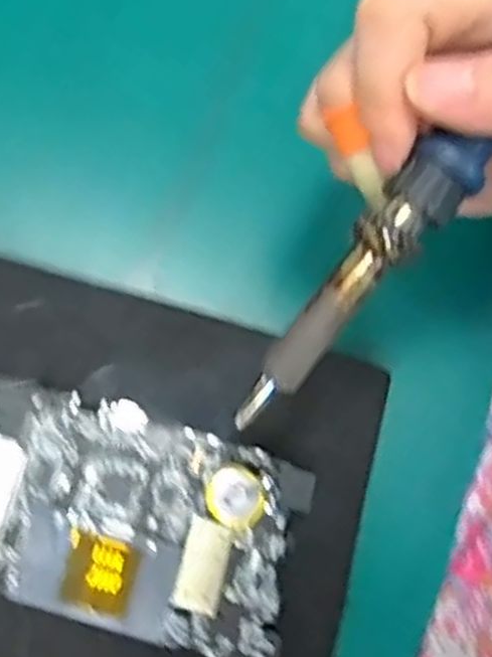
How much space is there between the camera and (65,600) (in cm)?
27.3

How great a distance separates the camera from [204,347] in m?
0.308

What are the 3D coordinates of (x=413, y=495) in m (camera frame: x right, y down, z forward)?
(0.063, 0.065, 0.326)

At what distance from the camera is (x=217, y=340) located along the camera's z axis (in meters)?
0.311

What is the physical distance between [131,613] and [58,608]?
0.025 m

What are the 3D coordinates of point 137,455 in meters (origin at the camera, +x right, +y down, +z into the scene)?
(-0.042, 0.047, 0.291)

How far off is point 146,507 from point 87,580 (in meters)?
0.032

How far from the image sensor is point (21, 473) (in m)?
0.284

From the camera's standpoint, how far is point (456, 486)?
1.089ft

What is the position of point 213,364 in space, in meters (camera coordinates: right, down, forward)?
(-0.014, 0.014, 0.306)

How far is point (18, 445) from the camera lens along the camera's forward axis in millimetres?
286

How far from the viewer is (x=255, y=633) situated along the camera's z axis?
0.929 ft

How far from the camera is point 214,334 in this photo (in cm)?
31.2

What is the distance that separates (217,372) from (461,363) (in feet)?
0.337

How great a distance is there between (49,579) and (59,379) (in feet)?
0.232

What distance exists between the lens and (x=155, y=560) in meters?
0.282

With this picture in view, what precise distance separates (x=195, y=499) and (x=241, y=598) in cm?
3.7

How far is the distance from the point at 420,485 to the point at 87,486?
5.21 inches
